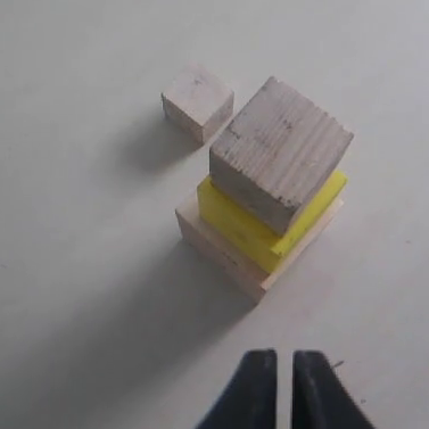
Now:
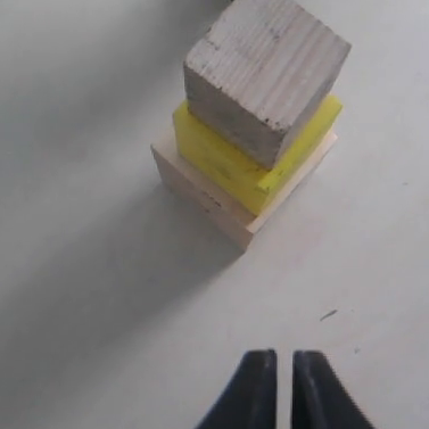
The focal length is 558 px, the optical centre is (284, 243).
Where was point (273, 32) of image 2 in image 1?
[287, 123]
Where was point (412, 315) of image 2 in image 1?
[415, 367]
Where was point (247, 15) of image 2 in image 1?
[264, 109]
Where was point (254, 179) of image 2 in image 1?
[267, 244]
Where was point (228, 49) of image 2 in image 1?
[247, 138]
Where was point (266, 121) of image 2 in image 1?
[280, 199]
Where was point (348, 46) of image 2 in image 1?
[351, 135]
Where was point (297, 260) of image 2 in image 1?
[306, 312]
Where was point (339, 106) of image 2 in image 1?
[345, 179]
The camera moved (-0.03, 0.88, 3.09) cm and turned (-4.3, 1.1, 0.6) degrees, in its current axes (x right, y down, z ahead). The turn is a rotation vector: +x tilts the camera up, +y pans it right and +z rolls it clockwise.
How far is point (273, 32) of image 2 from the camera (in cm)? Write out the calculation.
Same point in image 1: (287, 123)
Lens distortion: small
With the camera's turn undone = (287, 123) rotated by (4.3, -1.1, -0.6) degrees = (275, 78)
Parallax in y = 78 − 32 = 46 px
Pixels from centre = 78 − 243 = -165 px
Depth = (focal length × move down − pixels from centre × move ahead) ÷ parallax = (558 × 0.88 − (-165) × 3.09) ÷ 46 = (491.04 − (-509.85)) ÷ 46 = 1000.89 ÷ 46 = 21.8 cm
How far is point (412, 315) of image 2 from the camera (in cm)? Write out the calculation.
Same point in image 1: (415, 367)
Lens distortion: small
With the camera's turn undone = (415, 367) rotated by (4.3, -1.1, -0.6) degrees = (403, 322)
Parallax in x = 403 − 412 = -9 px, too small to triangulate
Estimated depth ≈ 40.9 cm
